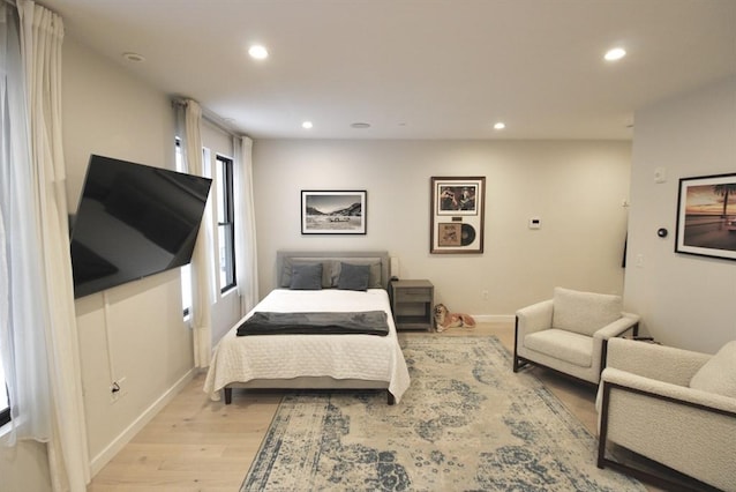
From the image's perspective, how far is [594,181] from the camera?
4.93 m

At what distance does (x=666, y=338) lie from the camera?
3.17m

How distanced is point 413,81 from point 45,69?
2.22m

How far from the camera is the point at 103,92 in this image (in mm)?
2277

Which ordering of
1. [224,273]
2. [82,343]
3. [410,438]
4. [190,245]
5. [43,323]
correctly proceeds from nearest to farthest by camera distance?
[43,323]
[82,343]
[410,438]
[190,245]
[224,273]

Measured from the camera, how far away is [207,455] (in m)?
2.31

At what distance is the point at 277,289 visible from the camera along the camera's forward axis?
15.5 feet

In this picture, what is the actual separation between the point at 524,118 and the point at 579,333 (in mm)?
2305

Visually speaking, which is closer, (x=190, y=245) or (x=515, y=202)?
(x=190, y=245)

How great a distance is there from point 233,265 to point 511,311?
4044mm

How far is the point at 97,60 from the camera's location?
222cm

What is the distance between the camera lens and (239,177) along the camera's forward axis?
177 inches

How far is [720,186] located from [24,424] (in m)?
4.75

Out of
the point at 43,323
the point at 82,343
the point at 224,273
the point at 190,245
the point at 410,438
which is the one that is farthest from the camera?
the point at 224,273

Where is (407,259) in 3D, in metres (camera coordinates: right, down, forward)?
(0.58, 0.19, 5.03)

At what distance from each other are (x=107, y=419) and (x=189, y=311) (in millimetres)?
1161

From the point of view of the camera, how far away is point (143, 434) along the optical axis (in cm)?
254

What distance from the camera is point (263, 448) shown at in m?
2.37

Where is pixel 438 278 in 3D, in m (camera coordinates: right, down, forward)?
(1.04, 0.48, 5.06)

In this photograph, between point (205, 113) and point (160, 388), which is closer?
point (160, 388)

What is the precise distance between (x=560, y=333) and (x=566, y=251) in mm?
2089

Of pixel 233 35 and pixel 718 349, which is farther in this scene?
pixel 718 349

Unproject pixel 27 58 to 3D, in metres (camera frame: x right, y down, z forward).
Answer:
(-1.60, -0.88, 1.62)
